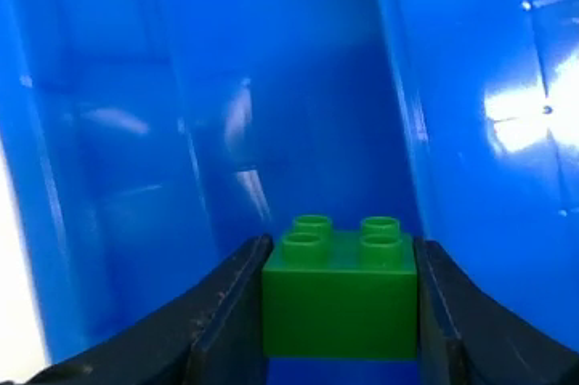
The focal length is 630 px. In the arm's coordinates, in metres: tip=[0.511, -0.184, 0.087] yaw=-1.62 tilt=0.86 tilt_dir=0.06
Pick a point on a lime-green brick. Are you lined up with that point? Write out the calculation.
Lime-green brick: pixel (339, 287)
Spot straight below the gripper: (343, 250)
Offset right in the image ≈ 0.004 m
Offset up in the image ≈ -0.004 m
Image right, in the arm's axes = (cos(yaw), sin(yaw)) = (cos(-1.62), sin(-1.62)) = (-0.049, -0.999)
Image up, in the arm's axes = (-sin(yaw), cos(yaw)) = (0.999, -0.049)
Move = offset right · image right + offset up · image up = 0.004 · (-0.049, -0.999) + (-0.004) · (0.999, -0.049) = (-0.004, -0.004) m
New position = tip + move = (0.511, -0.184) + (-0.004, -0.004) = (0.507, -0.188) m
Length of the move = √((-0.004)² + (-0.004)²) = 0.006 m
Lined up (within 0.02 m)? 0.006 < 0.02, so yes
